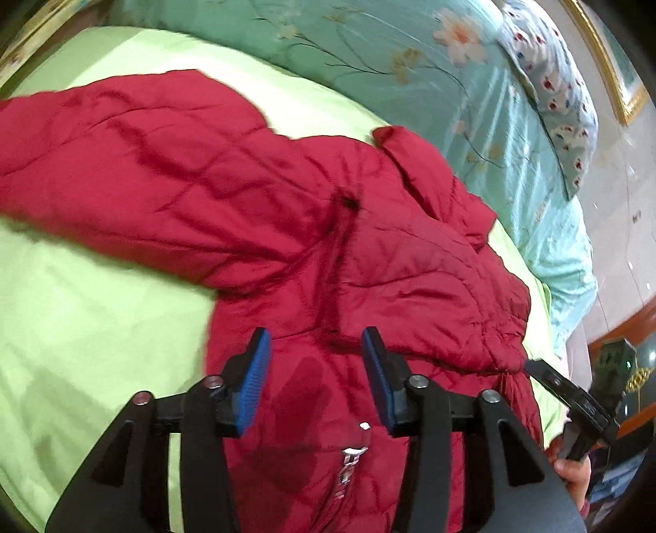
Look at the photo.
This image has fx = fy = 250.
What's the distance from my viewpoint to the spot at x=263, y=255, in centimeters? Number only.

15.0

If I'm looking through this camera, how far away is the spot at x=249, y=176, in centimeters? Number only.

14.1

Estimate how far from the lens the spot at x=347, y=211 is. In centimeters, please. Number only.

18.0

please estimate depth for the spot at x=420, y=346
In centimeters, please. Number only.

16.9

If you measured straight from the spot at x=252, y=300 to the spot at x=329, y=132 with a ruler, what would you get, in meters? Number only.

0.246

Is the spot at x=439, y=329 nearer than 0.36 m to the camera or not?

Yes.

